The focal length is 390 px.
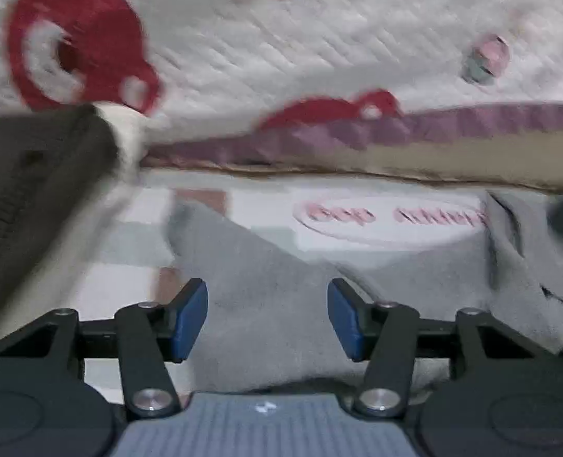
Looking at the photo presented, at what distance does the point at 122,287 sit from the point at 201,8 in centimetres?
31.3

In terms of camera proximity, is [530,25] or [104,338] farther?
[530,25]

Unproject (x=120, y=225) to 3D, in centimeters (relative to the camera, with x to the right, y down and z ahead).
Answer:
(-16.4, -0.1, 37.4)

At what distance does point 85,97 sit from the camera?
0.436 meters

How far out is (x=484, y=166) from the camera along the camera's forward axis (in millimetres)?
539

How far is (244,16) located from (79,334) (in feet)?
1.336

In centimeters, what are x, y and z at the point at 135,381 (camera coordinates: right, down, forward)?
(-2.7, 3.0, 6.6)

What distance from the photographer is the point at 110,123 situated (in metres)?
0.386

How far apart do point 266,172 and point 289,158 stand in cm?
5.6

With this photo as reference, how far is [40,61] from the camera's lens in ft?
1.294

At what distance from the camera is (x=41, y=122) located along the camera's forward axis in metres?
0.299

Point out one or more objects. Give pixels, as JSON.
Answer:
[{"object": "grey sweater", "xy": [270, 312]}]

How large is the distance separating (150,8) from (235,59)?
0.119 meters

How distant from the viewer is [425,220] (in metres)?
0.441

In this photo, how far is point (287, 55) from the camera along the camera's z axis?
1.385 ft

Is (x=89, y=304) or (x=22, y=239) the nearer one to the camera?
(x=22, y=239)

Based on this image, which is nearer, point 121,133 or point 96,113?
point 96,113

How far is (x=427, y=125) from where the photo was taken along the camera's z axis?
1.619 ft
